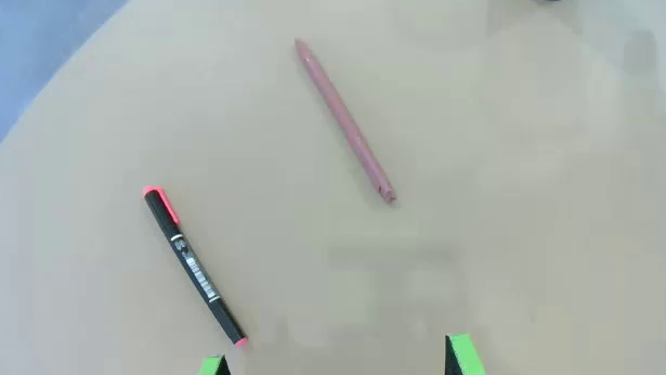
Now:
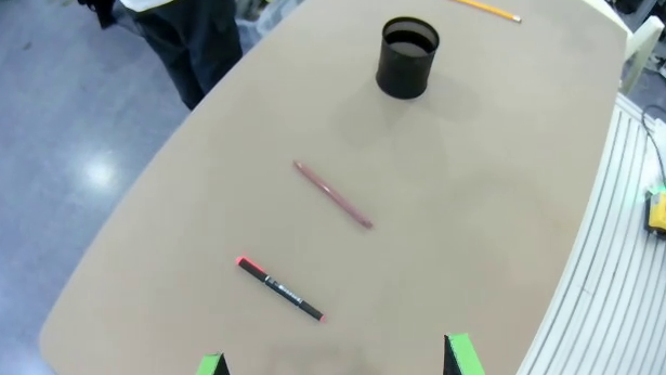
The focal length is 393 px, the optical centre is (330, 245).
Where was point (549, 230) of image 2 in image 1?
out of view
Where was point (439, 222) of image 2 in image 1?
[528, 239]
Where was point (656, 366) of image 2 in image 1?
out of view
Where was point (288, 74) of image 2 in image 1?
out of view
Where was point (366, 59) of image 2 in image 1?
out of view
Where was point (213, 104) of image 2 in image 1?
out of view
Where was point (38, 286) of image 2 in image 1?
hidden
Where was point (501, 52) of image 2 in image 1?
out of view
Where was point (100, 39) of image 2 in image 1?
out of view
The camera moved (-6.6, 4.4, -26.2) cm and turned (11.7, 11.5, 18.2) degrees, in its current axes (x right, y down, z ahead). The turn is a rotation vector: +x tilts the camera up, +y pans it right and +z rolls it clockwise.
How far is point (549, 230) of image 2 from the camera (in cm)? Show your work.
In image 1: out of view, so can't triangulate
Depth by eye ~ 51.2 cm
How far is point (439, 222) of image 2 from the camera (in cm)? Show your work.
In image 1: (528, 239)
Lens distortion: too large to triangulate
Depth by eye ~ 51.8 cm
